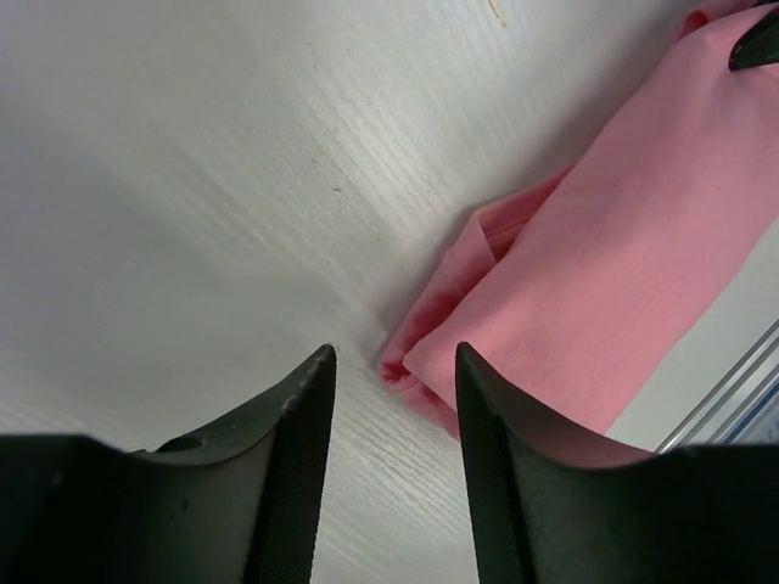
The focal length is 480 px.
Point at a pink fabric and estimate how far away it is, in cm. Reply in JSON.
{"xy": [575, 279], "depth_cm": 17.3}
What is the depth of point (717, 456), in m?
0.03
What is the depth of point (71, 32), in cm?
12.0
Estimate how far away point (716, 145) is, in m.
0.19
